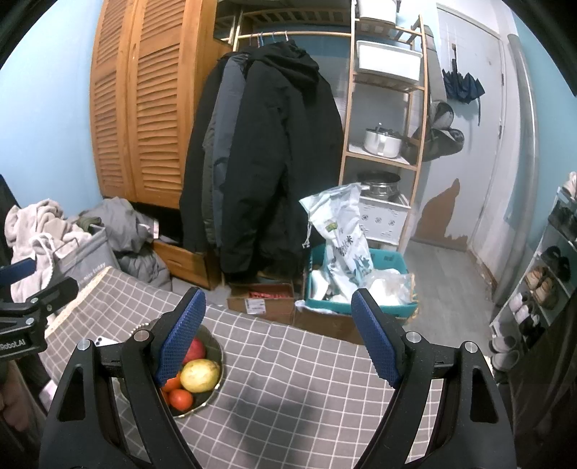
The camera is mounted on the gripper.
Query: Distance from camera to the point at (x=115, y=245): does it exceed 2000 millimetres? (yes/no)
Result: no
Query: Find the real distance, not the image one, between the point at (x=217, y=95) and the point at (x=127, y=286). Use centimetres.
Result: That's roughly 64.3 centimetres.
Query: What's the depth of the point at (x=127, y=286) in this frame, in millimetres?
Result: 530 millimetres, roughly.
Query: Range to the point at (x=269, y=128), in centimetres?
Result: It's 57.2 centimetres away.
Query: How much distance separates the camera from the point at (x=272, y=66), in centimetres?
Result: It's about 53.0 centimetres away.
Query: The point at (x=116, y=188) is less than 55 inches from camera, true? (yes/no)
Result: yes
